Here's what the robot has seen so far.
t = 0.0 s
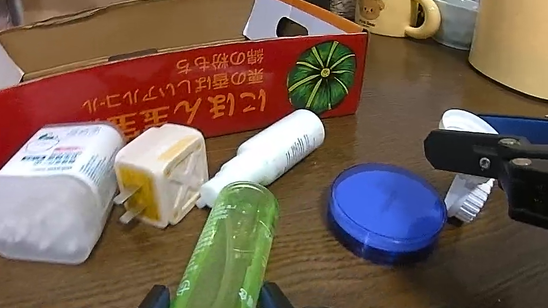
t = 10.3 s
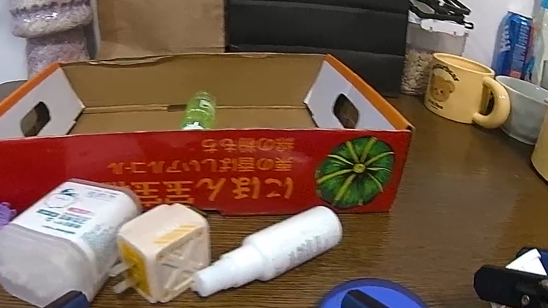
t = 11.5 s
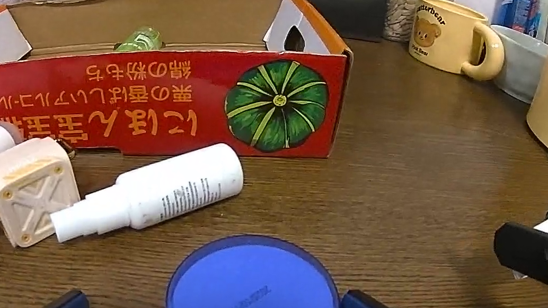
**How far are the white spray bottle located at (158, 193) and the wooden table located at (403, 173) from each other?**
16.0 centimeters.

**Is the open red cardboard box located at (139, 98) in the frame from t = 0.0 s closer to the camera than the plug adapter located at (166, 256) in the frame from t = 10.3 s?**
No.

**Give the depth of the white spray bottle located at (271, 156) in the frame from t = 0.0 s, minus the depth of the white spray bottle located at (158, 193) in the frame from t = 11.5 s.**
4.0 centimeters.

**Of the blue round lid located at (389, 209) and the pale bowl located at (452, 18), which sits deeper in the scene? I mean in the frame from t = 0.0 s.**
The pale bowl.

